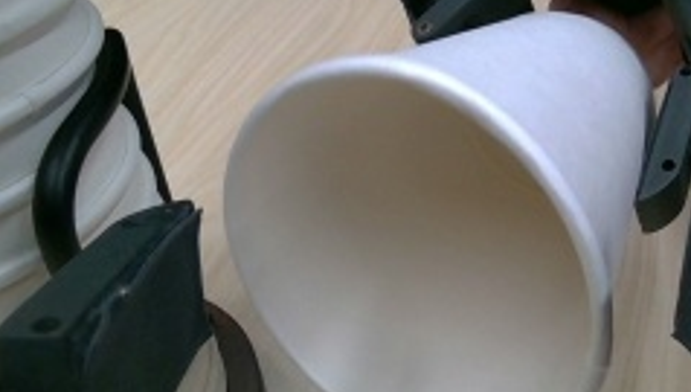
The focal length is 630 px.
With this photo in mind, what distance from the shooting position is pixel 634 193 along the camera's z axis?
14.4 cm

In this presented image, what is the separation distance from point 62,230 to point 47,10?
38mm

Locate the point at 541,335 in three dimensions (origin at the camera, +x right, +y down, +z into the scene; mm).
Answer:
(44, 31, 138)

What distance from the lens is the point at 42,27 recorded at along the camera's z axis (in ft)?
0.36

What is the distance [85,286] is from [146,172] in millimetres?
90

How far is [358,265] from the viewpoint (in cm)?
15.9

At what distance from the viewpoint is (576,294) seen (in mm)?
139

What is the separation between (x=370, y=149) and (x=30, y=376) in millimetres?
99

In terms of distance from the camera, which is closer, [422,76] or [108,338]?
[108,338]

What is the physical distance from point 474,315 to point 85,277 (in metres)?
0.10

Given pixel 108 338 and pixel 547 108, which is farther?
pixel 547 108

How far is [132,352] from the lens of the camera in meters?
0.07

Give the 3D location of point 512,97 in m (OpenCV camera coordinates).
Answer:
(0.027, -0.016, 0.101)

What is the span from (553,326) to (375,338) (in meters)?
0.04

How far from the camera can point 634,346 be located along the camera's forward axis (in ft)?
0.74

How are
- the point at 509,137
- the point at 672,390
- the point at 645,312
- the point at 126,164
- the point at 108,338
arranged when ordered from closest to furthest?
the point at 108,338 < the point at 509,137 < the point at 126,164 < the point at 672,390 < the point at 645,312

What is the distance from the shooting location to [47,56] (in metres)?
0.11

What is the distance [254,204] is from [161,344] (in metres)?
0.06

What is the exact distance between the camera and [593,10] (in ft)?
0.68

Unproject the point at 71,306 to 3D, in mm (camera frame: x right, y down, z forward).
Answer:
(-29, 12, 69)

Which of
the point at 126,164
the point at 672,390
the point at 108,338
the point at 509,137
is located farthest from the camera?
the point at 672,390

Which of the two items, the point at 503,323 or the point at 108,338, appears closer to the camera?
the point at 108,338

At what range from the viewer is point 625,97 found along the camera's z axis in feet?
0.48
